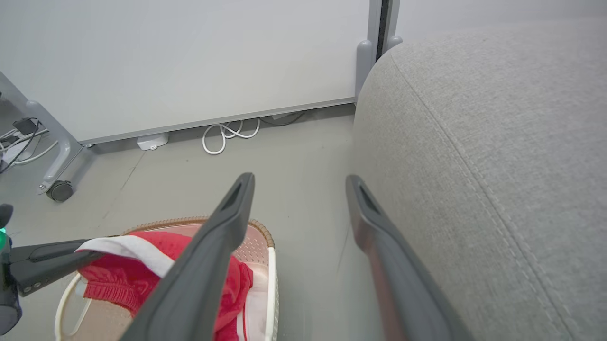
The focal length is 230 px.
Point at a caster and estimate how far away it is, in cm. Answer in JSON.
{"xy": [59, 190], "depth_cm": 65.7}
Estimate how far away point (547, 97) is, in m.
0.177
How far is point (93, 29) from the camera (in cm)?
51.6
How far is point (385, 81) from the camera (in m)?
0.306
